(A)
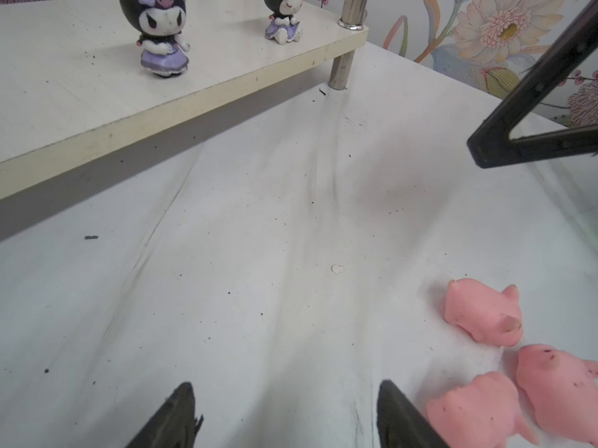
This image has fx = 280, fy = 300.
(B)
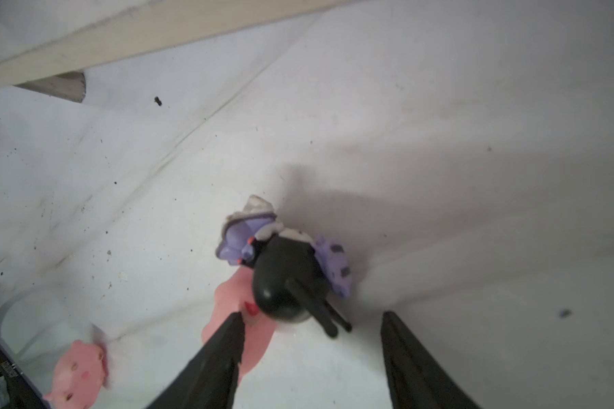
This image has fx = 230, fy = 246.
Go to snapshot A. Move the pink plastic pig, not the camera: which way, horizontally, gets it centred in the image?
Left
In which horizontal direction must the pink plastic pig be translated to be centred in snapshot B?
Right
